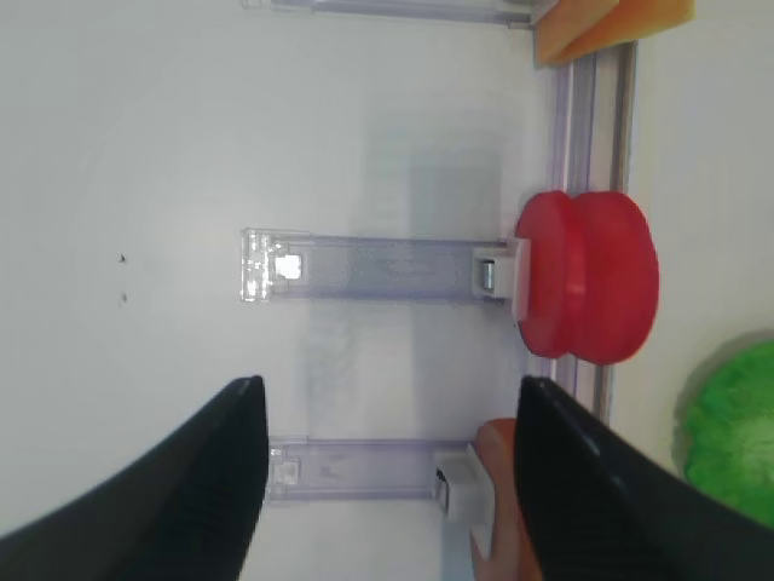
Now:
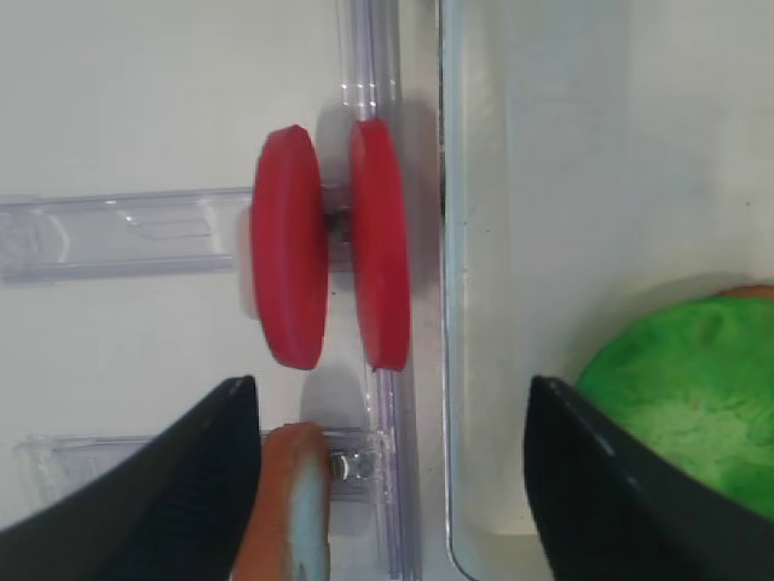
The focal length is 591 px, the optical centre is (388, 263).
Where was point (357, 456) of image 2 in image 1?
hidden
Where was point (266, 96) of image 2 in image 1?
[492, 178]
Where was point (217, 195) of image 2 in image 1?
[444, 244]
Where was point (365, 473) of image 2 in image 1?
hidden
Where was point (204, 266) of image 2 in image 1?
[424, 297]
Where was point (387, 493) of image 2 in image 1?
hidden
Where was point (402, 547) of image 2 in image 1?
hidden
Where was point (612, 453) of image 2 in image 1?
on the gripper
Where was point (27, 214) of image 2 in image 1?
[298, 247]
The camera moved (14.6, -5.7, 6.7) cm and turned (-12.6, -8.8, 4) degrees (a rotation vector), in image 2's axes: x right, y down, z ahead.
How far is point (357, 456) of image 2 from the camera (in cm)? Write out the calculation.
Match in image 1: hidden, so can't triangulate
Depth ≈ 27.4 cm
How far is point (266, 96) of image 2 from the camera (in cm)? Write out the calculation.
Match in image 1: (492, 178)
Lens distortion: small
Corrected for the turn = (492, 178) rotated by (12.6, 8.8, -4) degrees = (587, 21)
Disparity in x = 587 - 266 = 321 px
Pixels from centre = 587 - 388 = 199 px
Depth = (focal length × move right - pixels from centre × move ahead) / disparity = (591 × 14.6 - 199 × 6.7) / 321 = (8628.6 - 1333.3) / 321 = 7295.3 / 321 = 22.7 cm
